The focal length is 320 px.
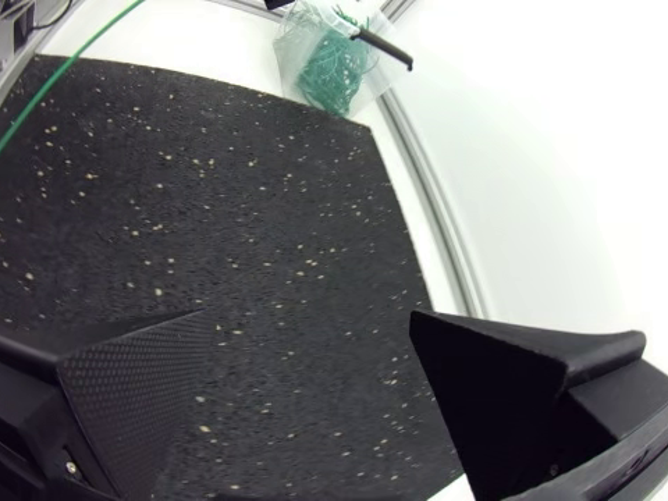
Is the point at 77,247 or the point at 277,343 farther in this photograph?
the point at 277,343

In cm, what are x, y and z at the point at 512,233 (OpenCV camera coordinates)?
(29.7, -2.5, 46.6)

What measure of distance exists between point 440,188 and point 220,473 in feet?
1.833

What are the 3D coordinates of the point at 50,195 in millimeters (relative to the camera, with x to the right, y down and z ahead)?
(-263, -48, 203)

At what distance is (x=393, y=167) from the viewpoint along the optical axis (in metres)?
0.567

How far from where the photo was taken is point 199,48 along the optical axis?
0.413 meters

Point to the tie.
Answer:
[39,95]

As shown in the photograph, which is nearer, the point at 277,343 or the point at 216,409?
the point at 216,409

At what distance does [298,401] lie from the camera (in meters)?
0.272

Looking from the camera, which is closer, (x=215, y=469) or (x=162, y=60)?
(x=215, y=469)

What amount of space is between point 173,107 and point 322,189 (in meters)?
0.222

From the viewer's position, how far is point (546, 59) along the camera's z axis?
385mm

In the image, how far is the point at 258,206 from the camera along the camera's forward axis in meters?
0.341

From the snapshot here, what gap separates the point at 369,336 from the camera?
1.155 ft

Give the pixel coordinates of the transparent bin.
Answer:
(333, 63)

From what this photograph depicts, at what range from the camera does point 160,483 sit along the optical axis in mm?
171

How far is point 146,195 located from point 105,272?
3.51 inches

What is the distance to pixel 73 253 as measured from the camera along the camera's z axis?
8.02 inches

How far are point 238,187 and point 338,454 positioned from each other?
303mm
